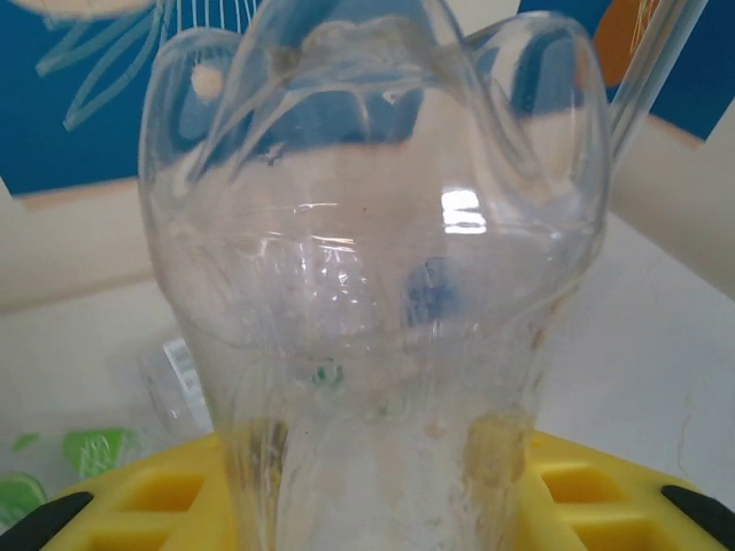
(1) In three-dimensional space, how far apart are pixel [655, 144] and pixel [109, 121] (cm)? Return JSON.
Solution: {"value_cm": 74}
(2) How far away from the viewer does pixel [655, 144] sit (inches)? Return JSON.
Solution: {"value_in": 27}
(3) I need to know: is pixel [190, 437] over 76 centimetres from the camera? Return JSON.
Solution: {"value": false}
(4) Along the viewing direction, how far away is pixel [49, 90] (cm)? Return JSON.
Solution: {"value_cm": 37}
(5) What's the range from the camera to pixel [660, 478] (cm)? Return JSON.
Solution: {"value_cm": 7}
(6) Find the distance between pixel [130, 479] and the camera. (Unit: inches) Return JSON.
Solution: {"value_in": 3}
